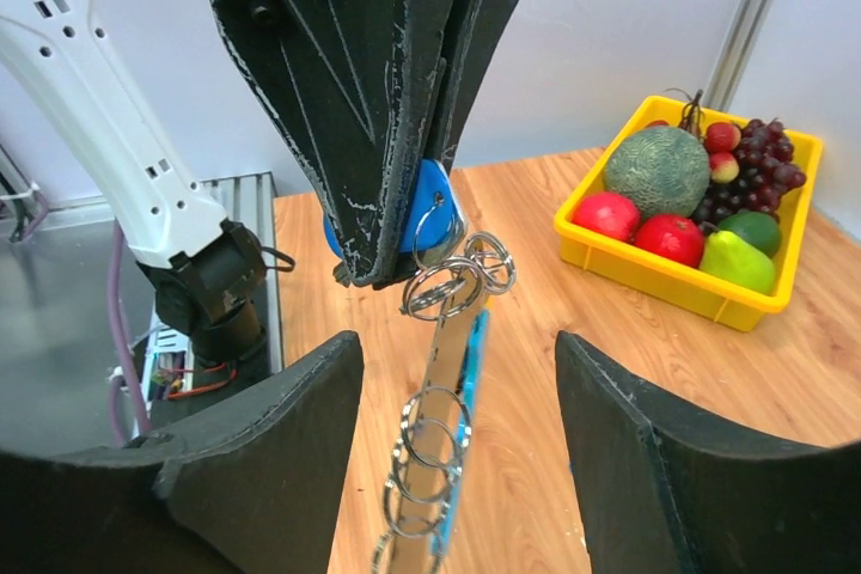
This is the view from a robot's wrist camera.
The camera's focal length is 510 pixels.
From the viewpoint of this photo, the blue tag near (432,182) is twelve centimetres away.
